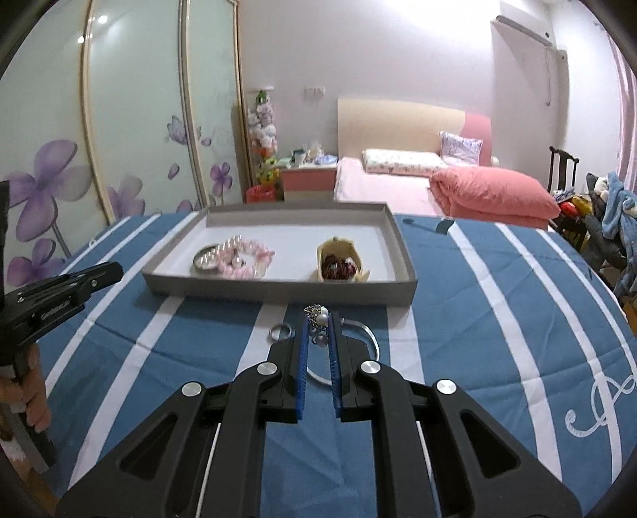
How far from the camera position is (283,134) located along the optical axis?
2038 millimetres

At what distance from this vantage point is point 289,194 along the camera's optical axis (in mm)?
2018

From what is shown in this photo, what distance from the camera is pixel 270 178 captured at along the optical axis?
2067 millimetres

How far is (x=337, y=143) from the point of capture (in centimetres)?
200.3

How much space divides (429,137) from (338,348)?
2.261 m

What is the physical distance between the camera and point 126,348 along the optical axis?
0.195 m

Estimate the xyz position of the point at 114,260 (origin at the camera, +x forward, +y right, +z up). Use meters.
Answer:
(0.348, -0.388, -0.004)

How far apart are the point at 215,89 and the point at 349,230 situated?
1844 mm

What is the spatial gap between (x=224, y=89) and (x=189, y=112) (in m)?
0.591

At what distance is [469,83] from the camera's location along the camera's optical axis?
1.499 m

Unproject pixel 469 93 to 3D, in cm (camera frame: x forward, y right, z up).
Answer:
(155.5, 138.7, 151.9)

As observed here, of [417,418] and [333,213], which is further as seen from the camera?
[333,213]

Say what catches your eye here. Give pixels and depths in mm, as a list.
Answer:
- blue striped cloth [457, 319]: 222 mm

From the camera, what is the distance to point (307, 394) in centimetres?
17.0

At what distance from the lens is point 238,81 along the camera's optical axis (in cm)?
172.3

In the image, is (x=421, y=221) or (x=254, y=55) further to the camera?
(x=254, y=55)

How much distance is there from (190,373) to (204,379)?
0.016 m

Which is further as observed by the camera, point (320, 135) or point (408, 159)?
point (320, 135)
